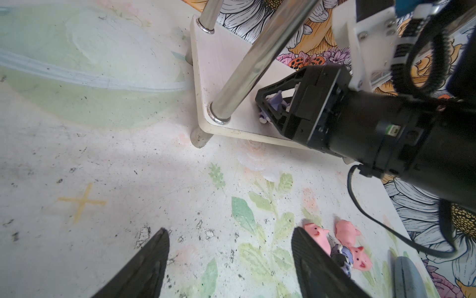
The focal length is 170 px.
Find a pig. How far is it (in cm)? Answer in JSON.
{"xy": [346, 231], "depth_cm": 30.9}
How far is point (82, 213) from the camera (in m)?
0.14
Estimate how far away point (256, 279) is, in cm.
20.0
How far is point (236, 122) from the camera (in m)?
0.20
